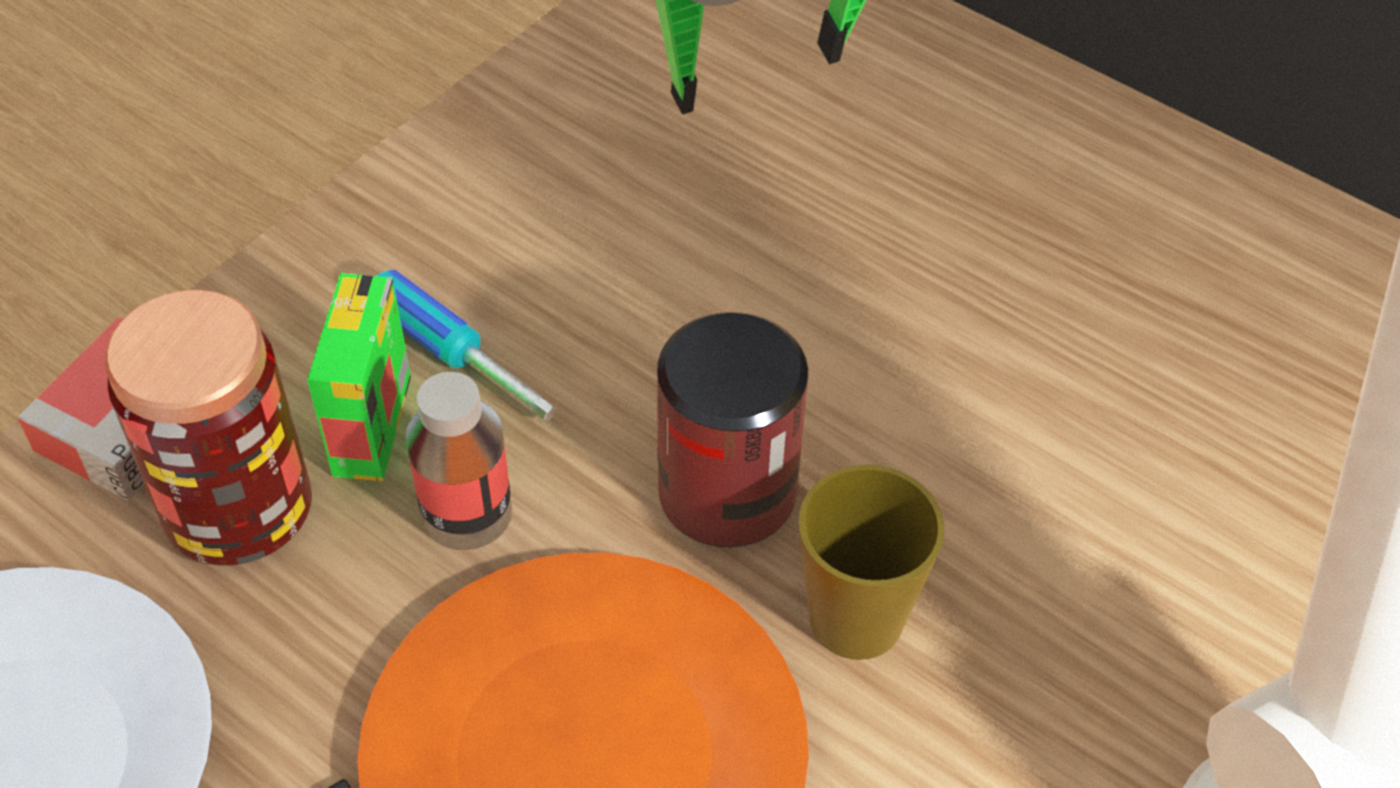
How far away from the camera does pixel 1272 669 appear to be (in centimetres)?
88.4

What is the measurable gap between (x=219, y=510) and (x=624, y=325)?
262 mm

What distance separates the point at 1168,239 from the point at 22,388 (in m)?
1.276

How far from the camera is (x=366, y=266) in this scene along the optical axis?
3.421 ft

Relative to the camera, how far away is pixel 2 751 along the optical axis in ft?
2.768

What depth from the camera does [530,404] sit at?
3.152ft

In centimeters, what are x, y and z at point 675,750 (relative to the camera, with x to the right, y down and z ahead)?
(-1.2, 17.1, 84.9)

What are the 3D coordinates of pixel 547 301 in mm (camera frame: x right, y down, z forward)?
(-89, -54, 1028)

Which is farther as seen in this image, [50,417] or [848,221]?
[848,221]

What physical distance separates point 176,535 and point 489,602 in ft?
0.536

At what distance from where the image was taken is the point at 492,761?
0.844 metres

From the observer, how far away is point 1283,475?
958 millimetres

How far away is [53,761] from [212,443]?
6.76 inches

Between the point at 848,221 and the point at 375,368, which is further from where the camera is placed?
the point at 848,221

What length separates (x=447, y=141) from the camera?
3.635 feet

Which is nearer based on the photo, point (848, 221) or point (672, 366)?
point (672, 366)

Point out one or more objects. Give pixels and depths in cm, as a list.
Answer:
- can (730, 427): 84.0 cm
- box (360, 377): 88.3 cm

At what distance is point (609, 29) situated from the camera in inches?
46.27
